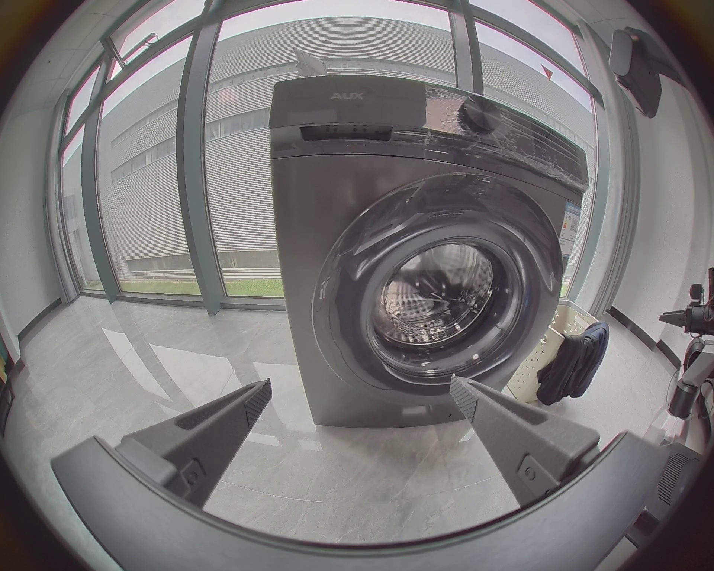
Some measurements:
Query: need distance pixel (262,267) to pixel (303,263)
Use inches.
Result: Approx. 37 in.
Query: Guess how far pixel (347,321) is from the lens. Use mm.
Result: Approx. 315 mm.
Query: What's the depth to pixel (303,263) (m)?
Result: Approx. 0.30 m.
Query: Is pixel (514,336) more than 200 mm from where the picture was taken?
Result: Yes.
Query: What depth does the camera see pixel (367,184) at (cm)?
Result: Approx. 24 cm.
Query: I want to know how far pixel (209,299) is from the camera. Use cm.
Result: Approx. 103 cm.
